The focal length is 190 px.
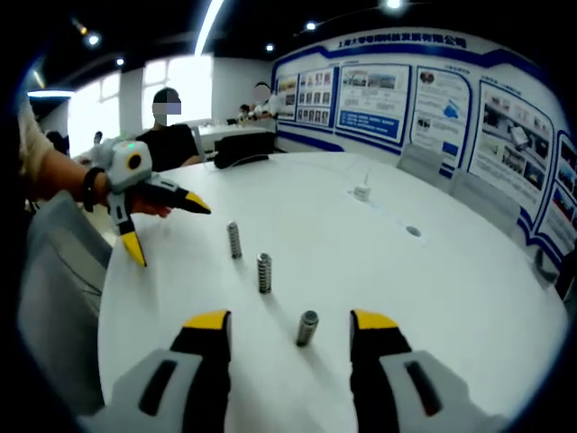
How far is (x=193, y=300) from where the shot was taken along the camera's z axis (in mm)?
195

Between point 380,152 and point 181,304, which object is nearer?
point 181,304

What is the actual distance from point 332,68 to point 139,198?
129.36 inches

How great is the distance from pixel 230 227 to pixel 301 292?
12.4cm

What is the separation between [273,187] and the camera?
50.6cm

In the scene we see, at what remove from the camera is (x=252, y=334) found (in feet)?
0.564

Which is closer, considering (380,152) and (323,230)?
(323,230)

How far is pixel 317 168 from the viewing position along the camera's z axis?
27.48 inches

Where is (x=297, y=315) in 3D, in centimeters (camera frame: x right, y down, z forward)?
(0.7, 10.5, 19.7)

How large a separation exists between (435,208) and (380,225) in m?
0.325

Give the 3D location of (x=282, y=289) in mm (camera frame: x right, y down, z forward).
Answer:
(-12, 84, 228)

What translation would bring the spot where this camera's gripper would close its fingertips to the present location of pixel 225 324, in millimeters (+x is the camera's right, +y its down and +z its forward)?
(-39, -7, -39)

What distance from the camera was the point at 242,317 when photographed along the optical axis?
0.189m

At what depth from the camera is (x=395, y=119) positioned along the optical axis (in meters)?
1.756

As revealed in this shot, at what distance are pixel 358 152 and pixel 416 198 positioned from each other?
2.148 m

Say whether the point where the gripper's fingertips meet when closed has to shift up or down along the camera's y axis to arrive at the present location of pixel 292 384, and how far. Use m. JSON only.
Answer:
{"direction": "down", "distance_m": 0.088}

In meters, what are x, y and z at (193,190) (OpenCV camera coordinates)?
(-0.269, -0.087, 0.463)

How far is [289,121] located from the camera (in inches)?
144.74

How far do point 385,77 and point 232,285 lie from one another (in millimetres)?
2624

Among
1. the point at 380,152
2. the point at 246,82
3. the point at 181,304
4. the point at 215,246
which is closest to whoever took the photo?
the point at 181,304

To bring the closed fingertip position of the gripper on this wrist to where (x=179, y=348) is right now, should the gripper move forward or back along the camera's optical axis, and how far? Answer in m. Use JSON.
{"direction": "back", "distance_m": 0.067}

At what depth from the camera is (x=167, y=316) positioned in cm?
16.9

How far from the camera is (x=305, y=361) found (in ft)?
0.492

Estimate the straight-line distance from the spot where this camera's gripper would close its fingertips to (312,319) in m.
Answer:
0.023

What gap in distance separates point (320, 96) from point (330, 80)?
0.375 meters

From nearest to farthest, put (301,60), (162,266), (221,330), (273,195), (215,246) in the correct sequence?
(221,330)
(162,266)
(215,246)
(273,195)
(301,60)

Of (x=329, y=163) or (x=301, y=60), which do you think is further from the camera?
(x=301, y=60)
